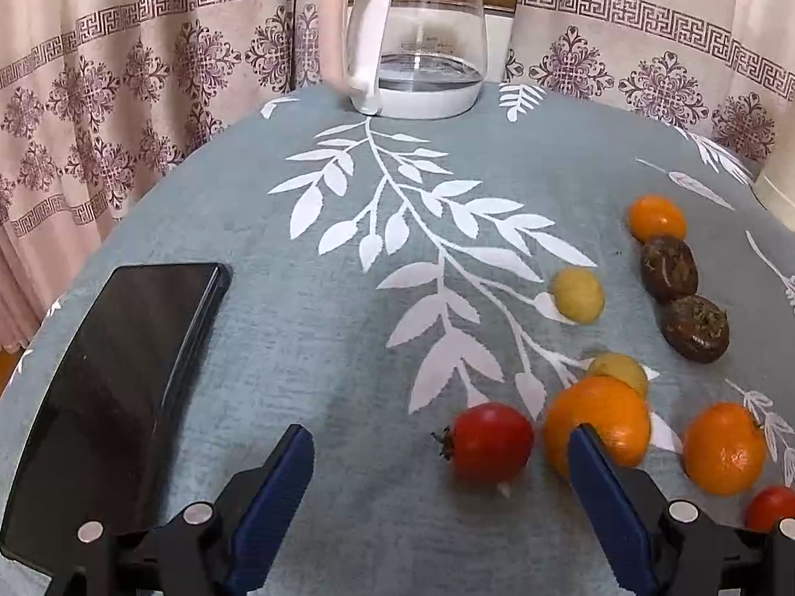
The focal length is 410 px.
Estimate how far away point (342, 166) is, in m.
0.27
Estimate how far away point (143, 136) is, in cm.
55.0
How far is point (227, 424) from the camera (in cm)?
13.7
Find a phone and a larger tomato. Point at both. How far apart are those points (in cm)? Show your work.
Phone: pixel (114, 401), depth ≈ 12.6 cm
Larger tomato: pixel (490, 442), depth ≈ 12.6 cm
Difference across the image ≈ 14.7 cm
Depth difference = 12.6 − 12.6 = 0.0 cm
Straight-line distance = √(difference across the image² + depth difference²) = √(14.7² + 0.0²) = 14.7 cm
